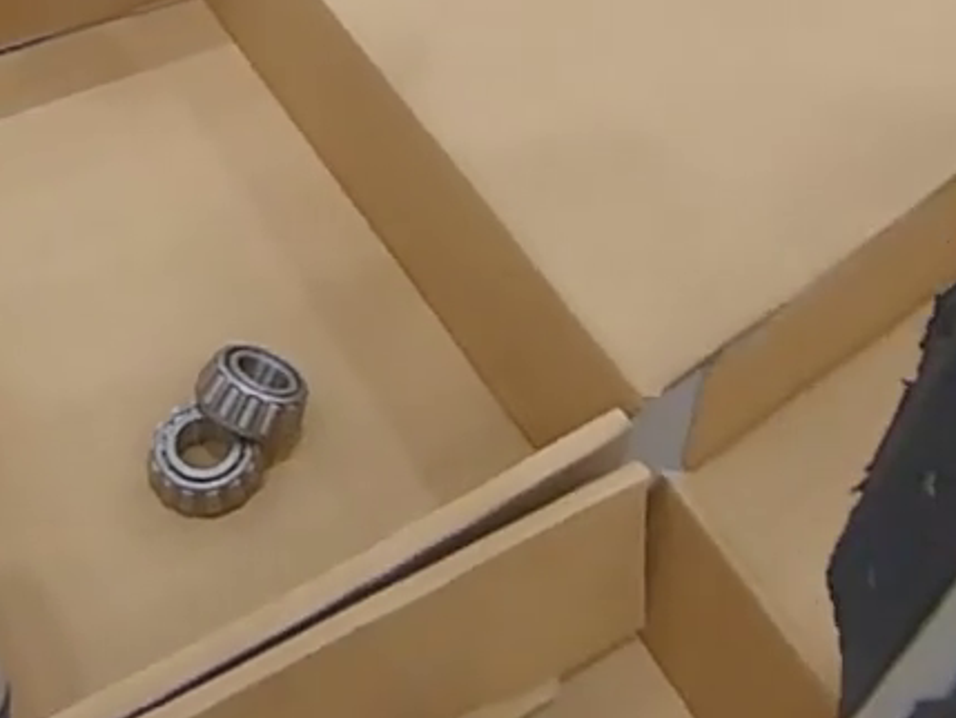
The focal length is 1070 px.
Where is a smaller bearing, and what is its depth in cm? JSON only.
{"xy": [208, 467], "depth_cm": 36.7}
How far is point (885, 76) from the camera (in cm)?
38.3
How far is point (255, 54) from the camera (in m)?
0.48
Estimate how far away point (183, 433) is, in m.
0.36
